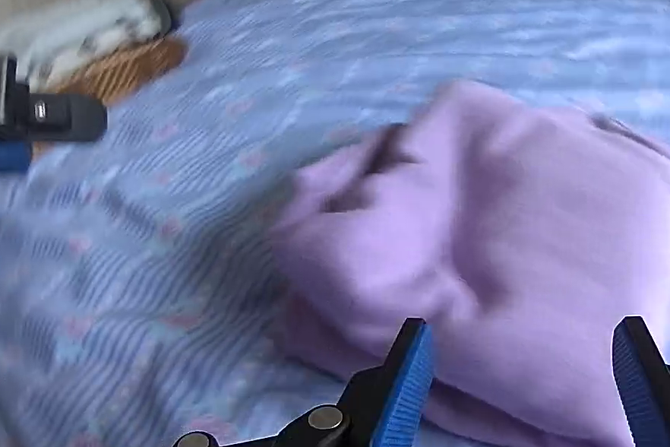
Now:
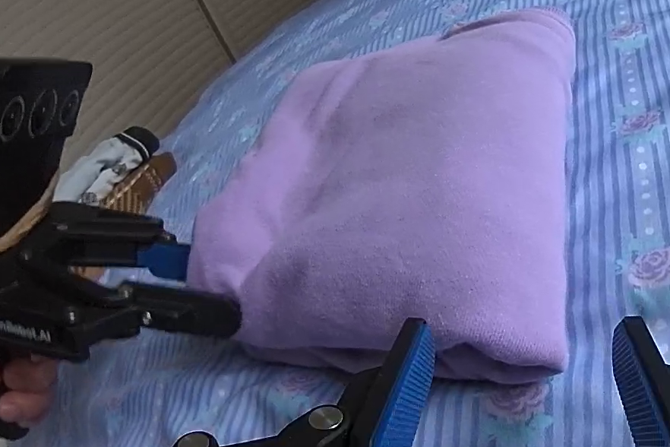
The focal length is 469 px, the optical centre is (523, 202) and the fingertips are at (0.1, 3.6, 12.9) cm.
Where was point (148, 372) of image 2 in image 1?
[132, 311]
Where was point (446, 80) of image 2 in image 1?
[620, 190]
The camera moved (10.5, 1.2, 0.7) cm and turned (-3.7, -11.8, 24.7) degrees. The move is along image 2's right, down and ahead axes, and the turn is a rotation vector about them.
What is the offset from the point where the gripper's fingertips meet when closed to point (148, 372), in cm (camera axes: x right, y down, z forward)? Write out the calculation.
In image 1: (132, 311)
Lens distortion: too large to triangulate
Depth by eye ≈ 20.3 cm
Right of the camera ≈ -22.9 cm
Down from the camera ≈ 10.4 cm
From the fingertips = (right, down, depth) - fingertips = (-22.9, 10.4, 20.3) - (0.1, 3.6, 12.9) = (-23.0, 6.8, 7.4) cm
Between the fingers? no
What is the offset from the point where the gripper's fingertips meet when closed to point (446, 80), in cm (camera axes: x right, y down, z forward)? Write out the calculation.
In image 1: (620, 190)
Lens distortion: small
Corrected for the turn = (620, 190) rotated by (3.7, 11.8, -24.7) degrees = (703, 95)
Disparity in x = 703 - 446 = 257 px
Pixels from centre = 703 - 523 = 180 px
Depth = (focal length · move right - pixels from centre · move ahead) / disparity = (469 · 10.5 - 180 · 0.7) / 257 = (4924.5 - 126) / 257 = 4798.5 / 257 = 18.7 cm
Right of the camera ≈ -3.2 cm
Down from the camera ≈ -5.0 cm
From the fingertips = (right, down, depth) - fingertips = (-3.2, -5.0, 18.7) - (0.1, 3.6, 12.9) = (-3.3, -8.6, 5.8) cm
Between the fingers? no
